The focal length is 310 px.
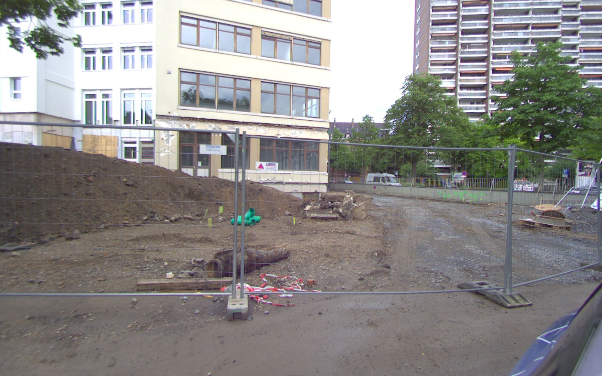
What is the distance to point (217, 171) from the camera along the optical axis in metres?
22.9

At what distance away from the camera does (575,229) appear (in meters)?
10.1

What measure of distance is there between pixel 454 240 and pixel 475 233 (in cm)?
153

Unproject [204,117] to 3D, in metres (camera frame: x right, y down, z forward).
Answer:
(-6.69, -4.61, 22.47)

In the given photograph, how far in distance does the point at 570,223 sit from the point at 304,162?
58.0 ft

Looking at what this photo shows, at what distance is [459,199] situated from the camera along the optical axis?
79.5 feet

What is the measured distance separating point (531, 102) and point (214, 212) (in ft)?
74.2

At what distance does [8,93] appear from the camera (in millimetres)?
25005

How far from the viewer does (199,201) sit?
12686 mm

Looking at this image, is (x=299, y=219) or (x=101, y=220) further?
(x=299, y=219)

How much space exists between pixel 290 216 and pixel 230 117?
42.1 ft

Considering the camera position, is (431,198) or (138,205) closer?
(138,205)

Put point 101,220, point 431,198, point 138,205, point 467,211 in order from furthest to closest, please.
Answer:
point 431,198
point 467,211
point 138,205
point 101,220

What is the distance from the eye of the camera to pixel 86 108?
97.5 feet

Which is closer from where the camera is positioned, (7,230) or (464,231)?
(7,230)

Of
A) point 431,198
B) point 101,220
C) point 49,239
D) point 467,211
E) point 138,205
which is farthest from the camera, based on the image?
point 431,198

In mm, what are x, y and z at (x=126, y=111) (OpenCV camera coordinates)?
(-15380, -6334, 28105)

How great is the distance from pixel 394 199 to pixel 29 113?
3028 cm

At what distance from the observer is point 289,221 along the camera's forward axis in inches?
435

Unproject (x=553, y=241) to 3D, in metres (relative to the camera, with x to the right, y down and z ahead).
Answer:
(7.03, 1.50, 8.52)

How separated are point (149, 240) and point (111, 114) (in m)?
25.1

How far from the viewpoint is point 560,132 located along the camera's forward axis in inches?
875

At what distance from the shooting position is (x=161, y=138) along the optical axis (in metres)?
21.5
